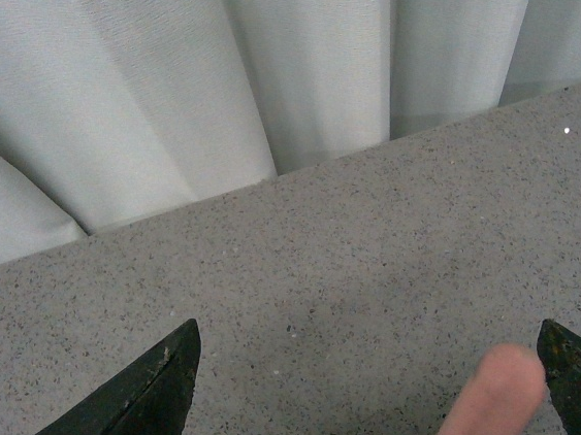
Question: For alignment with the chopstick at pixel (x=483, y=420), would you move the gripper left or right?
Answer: Confirmed: right.

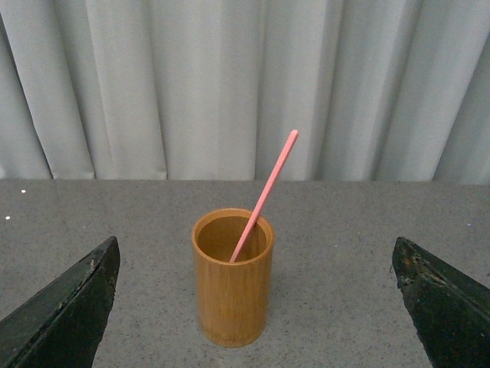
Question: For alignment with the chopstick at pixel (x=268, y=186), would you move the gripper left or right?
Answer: Confirmed: right.

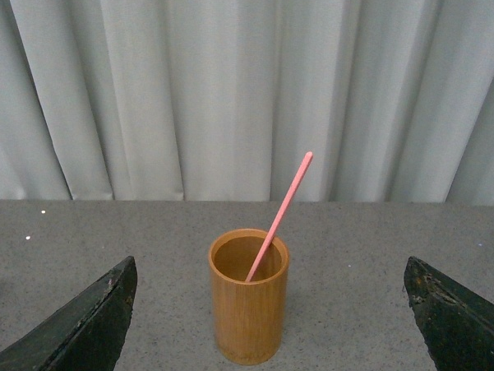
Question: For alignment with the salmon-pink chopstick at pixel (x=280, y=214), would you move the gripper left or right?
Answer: Confirmed: right.

